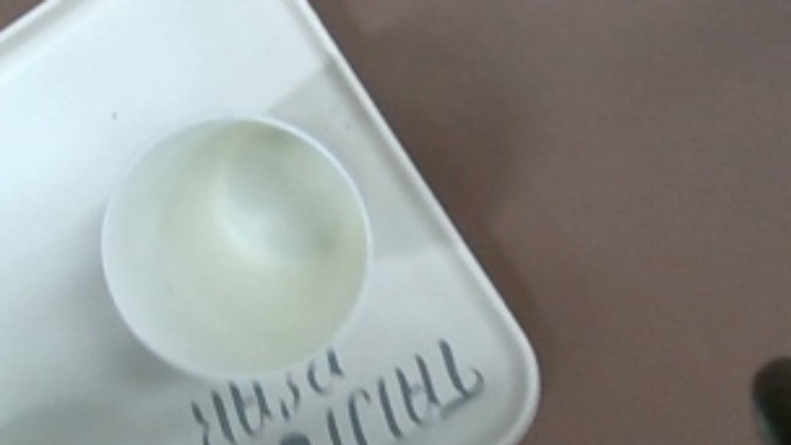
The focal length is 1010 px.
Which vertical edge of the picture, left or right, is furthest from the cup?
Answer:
right
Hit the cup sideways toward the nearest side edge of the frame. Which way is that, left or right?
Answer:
left
